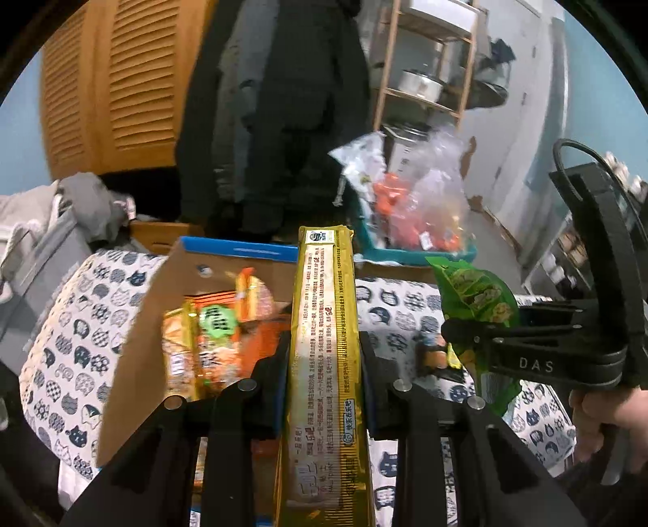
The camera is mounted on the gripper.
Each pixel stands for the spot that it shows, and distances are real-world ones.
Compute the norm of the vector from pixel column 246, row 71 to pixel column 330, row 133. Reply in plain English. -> The distance separating pixel column 246, row 71 and pixel column 330, row 133 is roughly 248 millimetres.
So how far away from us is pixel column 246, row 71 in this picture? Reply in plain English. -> Relative to the camera, pixel column 246, row 71 sits at a depth of 368 millimetres.
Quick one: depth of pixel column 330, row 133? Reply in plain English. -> In camera coordinates, pixel column 330, row 133 has a depth of 520 millimetres.
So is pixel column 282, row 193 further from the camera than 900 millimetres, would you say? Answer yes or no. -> no
